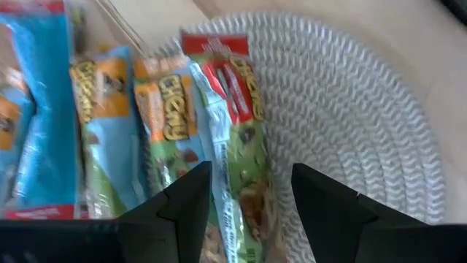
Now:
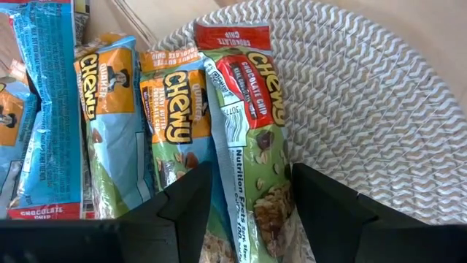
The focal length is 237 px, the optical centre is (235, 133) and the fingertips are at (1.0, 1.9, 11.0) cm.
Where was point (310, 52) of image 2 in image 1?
[290, 59]
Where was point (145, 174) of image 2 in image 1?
[139, 174]
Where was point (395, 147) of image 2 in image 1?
[367, 145]
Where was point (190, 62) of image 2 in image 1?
[181, 67]
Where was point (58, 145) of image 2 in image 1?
[54, 148]
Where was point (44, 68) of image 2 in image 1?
[41, 75]
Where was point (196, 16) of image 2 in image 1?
[185, 27]
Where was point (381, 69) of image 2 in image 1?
[354, 75]
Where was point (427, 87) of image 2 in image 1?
[394, 91]
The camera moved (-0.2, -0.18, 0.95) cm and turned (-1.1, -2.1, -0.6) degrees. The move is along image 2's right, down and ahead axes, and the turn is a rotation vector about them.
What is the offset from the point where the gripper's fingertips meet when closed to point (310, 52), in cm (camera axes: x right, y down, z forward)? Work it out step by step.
Match in image 1: (290, 59)
Lens distortion: small
With the camera's turn undone = (290, 59) rotated by (1.1, 2.1, 0.6) degrees = (300, 54)
Disparity in x = 300 - 310 = -10 px
Pixels from centre = 300 - 235 = 65 px
Depth = (focal length * move right - pixels from centre * move ahead) / disparity = (237 * (-0.2) - 65 * 0.95) / (-10) = (-47.4 - 61.75) / (-10) = -109.15 / (-10) = 10.9 cm
Right of the camera = (x - centre x) * depth / focal length = (310 - 235) * 10.9 / 237 = 3.4 cm
Down from the camera = (y - centre y) * depth / focal length = (52 - 133) * 10.9 / 237 = -3.7 cm
Offset = (right, down, depth) - fingertips = (3.4, -3.7, 10.9) - (1.0, 1.9, 11.0) = (2.4, -5.6, -0.1) cm
Between the fingers? no
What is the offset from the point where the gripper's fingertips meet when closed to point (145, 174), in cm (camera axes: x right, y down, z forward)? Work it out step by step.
Match in image 1: (139, 174)
Lens distortion: small
With the camera's turn undone = (139, 174) rotated by (1.1, 2.1, 0.6) degrees = (149, 168)
Disparity in y = 168 - 174 = -6 px, too small to triangulate
Depth by eye ≈ 11.6 cm
Right of the camera = (x - centre x) * depth / focal length = (145 - 235) * 11.6 / 237 = -4.4 cm
Down from the camera = (y - centre y) * depth / focal length = (174 - 133) * 11.6 / 237 = 2.0 cm
Offset = (right, down, depth) - fingertips = (-4.4, 2.0, 11.6) - (1.0, 1.9, 11.0) = (-5.4, 0.1, 0.6) cm
Between the fingers? no
